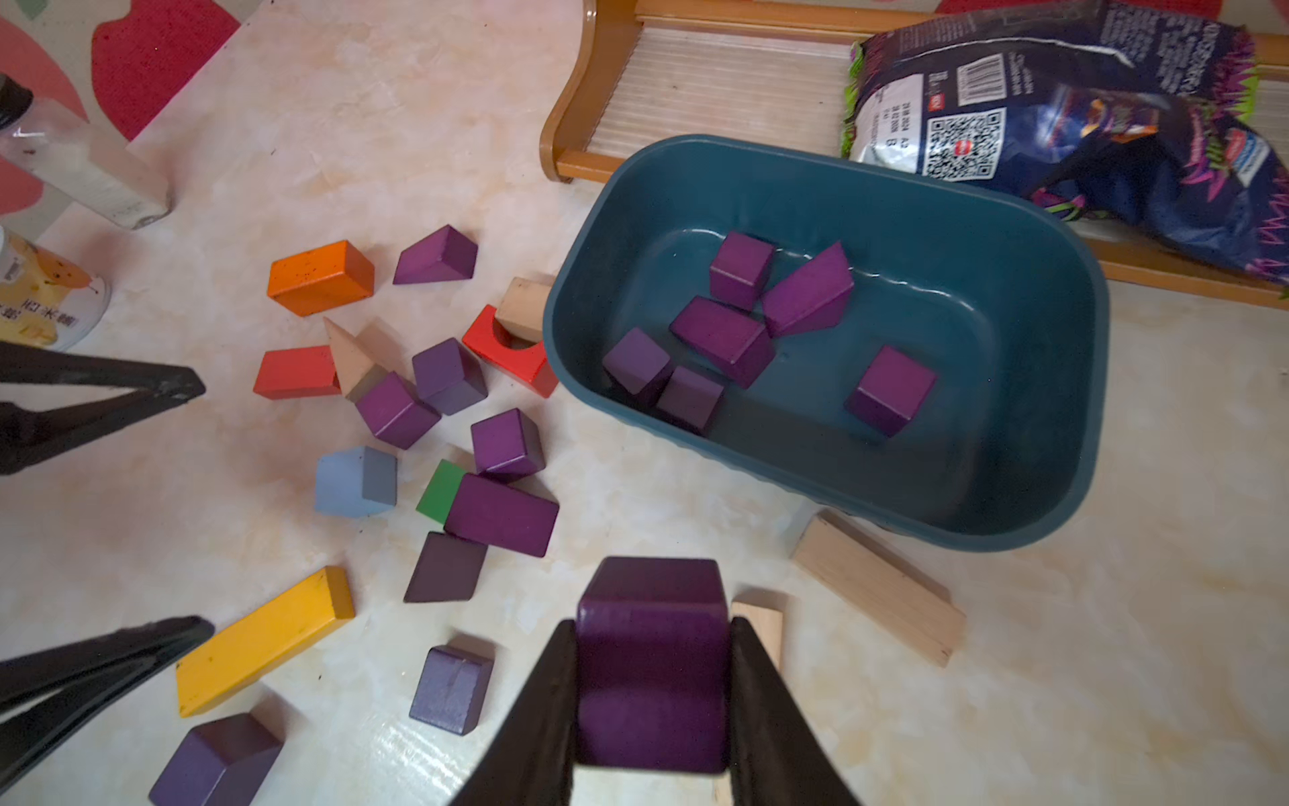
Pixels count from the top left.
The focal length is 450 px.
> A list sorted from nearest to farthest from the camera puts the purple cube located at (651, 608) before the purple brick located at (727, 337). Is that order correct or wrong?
Correct.
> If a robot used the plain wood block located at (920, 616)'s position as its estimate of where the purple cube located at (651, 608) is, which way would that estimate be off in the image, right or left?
Right.
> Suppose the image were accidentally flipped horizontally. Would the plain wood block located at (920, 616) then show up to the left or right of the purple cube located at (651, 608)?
Left.
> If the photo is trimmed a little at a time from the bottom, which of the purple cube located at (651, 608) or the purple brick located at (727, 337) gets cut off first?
The purple cube.
